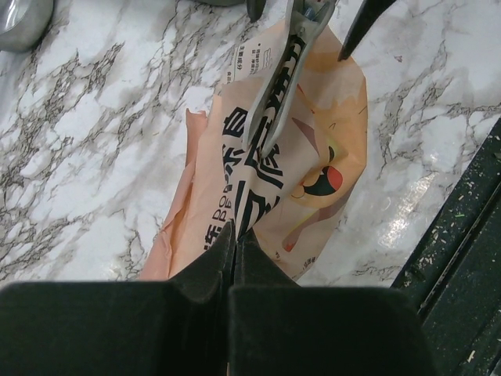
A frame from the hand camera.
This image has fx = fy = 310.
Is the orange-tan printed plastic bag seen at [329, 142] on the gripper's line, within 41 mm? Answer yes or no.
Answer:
No
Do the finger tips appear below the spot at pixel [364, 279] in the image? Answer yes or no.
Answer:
No
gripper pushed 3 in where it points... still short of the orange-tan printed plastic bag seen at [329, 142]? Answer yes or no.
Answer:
No
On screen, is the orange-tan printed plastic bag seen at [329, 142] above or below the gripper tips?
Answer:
Above
